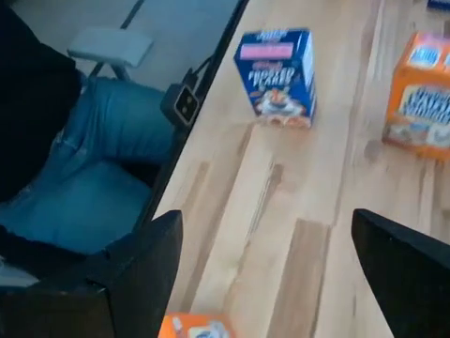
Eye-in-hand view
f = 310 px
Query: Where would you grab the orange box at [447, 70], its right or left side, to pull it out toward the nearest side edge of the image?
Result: right
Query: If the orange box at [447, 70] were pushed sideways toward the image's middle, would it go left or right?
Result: left
